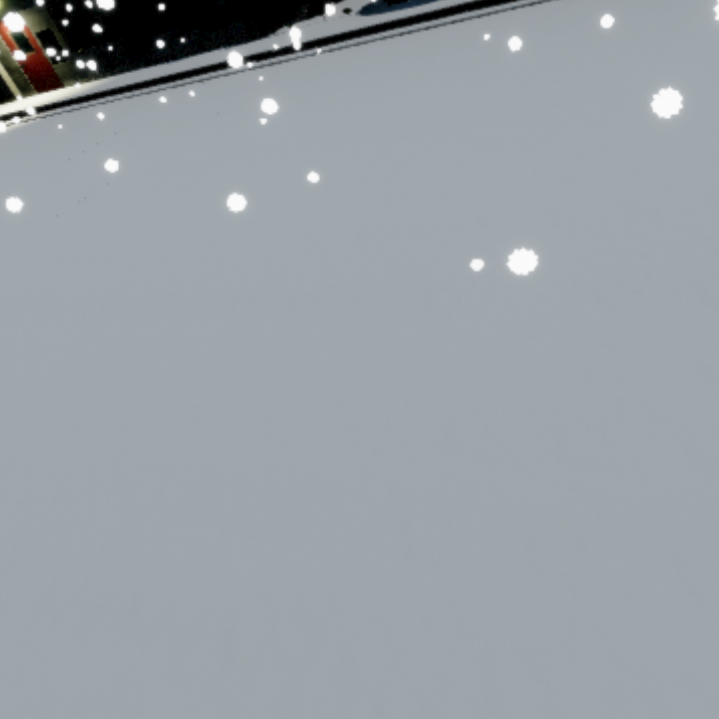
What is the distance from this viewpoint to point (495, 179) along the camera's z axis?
6.11m

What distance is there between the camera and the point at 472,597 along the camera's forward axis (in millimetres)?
2757

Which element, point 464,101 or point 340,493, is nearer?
point 340,493

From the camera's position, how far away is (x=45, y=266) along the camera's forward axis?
28.5 feet

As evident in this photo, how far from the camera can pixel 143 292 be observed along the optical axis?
6.84 meters

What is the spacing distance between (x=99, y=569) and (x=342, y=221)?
3.95 m

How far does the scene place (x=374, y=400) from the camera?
407 cm

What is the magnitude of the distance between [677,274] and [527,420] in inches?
61.3

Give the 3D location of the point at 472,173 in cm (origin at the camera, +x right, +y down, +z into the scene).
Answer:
(118, -191, 643)

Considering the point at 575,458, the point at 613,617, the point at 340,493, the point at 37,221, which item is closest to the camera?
the point at 613,617

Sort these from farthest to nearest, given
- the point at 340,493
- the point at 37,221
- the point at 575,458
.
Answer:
1. the point at 37,221
2. the point at 340,493
3. the point at 575,458

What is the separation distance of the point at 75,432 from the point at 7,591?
1.36 m

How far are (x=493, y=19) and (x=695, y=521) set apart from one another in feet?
40.5

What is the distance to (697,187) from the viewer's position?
468 cm

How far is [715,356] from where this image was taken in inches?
129

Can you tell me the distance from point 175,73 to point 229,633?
1778 cm

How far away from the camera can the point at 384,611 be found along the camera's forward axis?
2883mm

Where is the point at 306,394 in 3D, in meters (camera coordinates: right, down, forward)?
(-0.33, 0.23, 4.39)

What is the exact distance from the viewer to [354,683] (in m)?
2.68

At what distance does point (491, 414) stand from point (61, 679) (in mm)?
2430

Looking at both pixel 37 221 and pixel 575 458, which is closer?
pixel 575 458

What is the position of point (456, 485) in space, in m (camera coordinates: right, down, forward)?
(0.51, 0.64, 3.28)

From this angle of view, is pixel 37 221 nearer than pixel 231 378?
No
